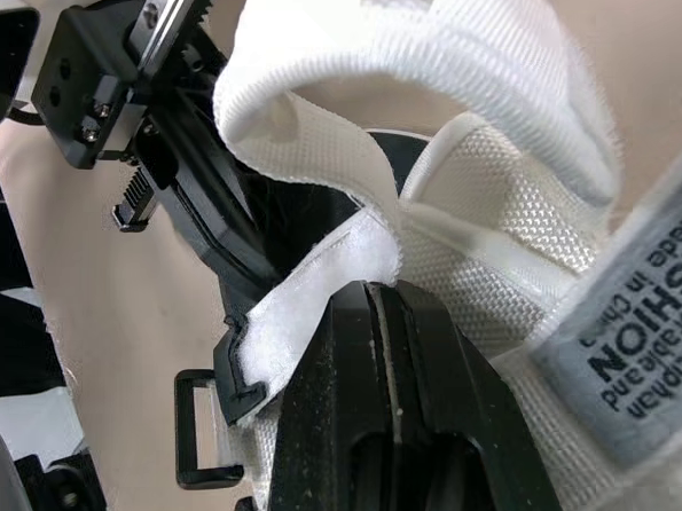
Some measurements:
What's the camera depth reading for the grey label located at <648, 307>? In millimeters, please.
65 millimetres.
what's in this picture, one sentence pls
A black gripper is up against a white woven fabric item with straps and a grey printed label, with another black mechanical arm or gripper behind it over a beige surface.
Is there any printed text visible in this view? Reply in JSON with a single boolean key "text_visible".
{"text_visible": true}
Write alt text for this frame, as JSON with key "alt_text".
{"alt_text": "Close-up wrist-camera view of black gripper jaws at a looped white mesh strap with a grey label, above a beige surface."}
